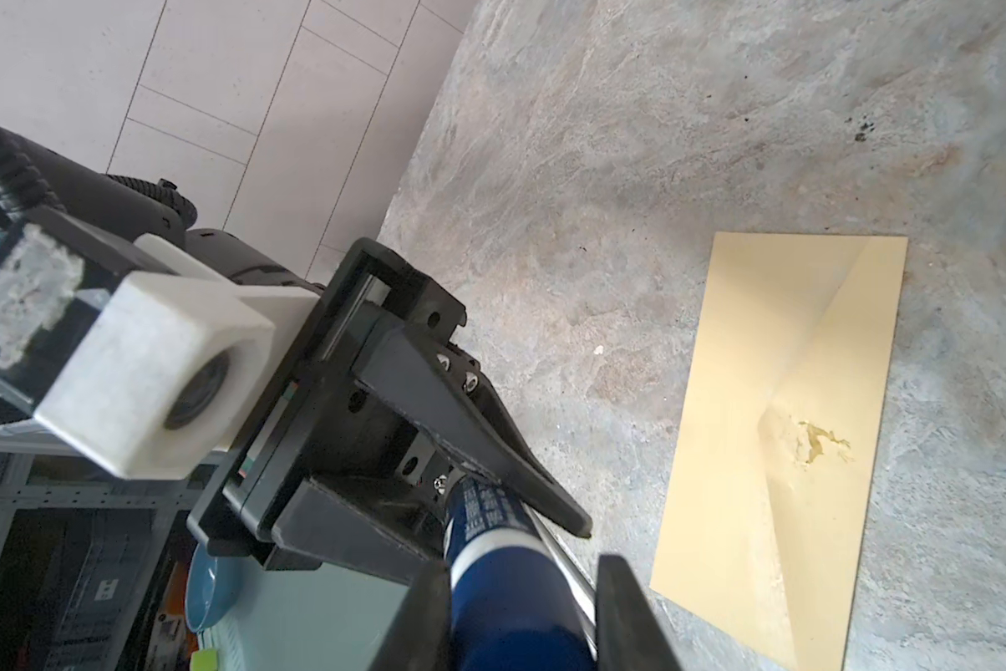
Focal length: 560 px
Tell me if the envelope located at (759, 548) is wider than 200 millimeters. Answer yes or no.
no
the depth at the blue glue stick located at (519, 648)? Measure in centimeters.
Estimated at 7.0 centimeters.
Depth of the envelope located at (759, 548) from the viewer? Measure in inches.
Depth: 12.4 inches.
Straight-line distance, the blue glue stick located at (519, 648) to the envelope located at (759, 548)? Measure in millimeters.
Around 299 millimeters.
